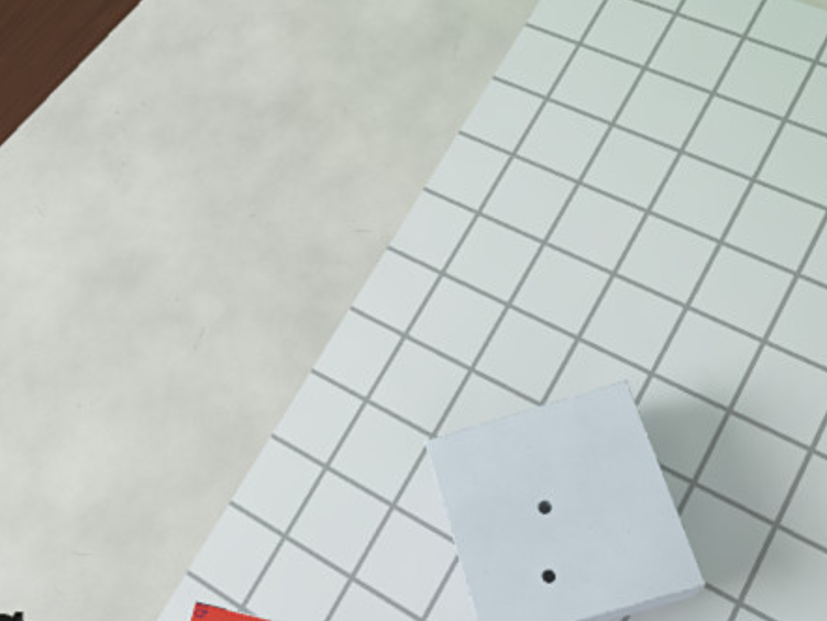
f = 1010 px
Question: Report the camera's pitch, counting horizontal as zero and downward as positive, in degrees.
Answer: 68°.

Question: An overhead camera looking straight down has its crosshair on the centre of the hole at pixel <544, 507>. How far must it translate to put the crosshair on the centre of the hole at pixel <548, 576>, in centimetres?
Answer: 3 centimeters.

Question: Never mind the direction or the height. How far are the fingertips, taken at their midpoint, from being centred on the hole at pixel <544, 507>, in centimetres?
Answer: 7 centimeters.

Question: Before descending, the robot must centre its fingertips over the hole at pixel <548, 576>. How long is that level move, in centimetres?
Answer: 4 centimeters.

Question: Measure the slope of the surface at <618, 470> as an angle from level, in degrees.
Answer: 0°.

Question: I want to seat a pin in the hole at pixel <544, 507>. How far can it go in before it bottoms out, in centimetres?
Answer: 1 centimeter.

